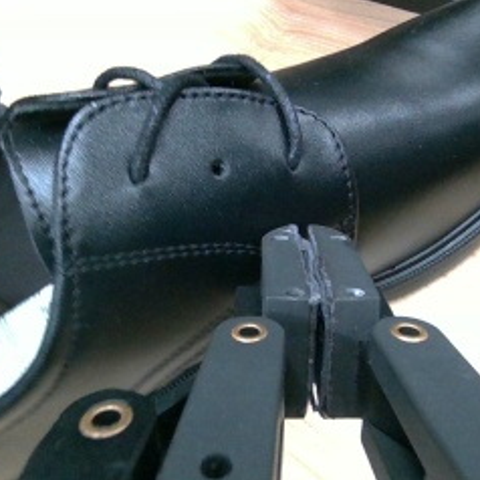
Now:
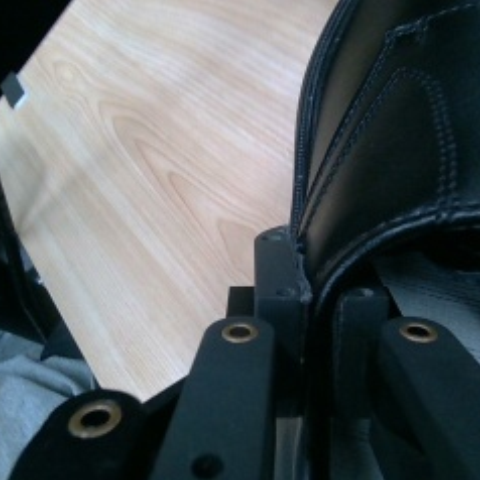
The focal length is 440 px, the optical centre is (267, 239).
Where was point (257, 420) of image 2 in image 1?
on the gripper
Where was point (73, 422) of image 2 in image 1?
on the gripper
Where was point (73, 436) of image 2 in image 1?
on the gripper
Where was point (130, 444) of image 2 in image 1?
on the gripper
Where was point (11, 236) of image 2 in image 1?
out of view
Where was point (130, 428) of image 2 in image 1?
on the gripper
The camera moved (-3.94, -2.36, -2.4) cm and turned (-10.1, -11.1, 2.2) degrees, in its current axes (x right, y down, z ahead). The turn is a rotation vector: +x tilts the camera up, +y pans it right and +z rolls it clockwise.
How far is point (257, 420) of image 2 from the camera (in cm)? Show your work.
Match in image 1: it moves with the camera, so can't triangulate
Depth by eye ≈ 5.5 cm
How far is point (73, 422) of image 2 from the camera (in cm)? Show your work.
Match in image 1: it moves with the camera, so can't triangulate
Depth by eye ≈ 5.7 cm
